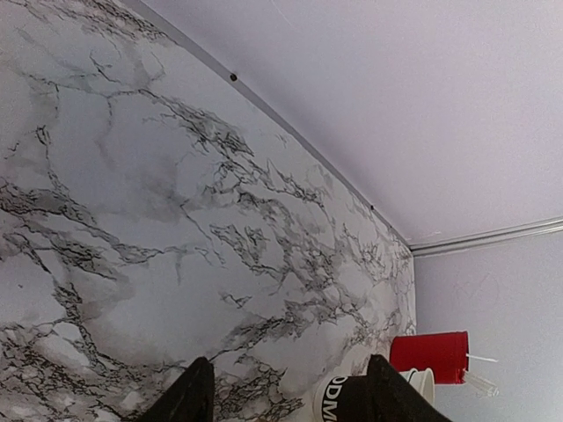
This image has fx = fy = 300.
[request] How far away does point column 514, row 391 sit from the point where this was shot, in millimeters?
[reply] 539 mm
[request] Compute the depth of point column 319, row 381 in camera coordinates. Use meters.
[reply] 0.319 m
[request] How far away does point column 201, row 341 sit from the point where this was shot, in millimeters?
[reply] 207 mm
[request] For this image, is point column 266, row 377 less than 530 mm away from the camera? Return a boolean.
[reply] True
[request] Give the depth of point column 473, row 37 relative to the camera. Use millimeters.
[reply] 240 mm
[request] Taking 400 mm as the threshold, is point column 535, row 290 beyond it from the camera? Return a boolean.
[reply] True
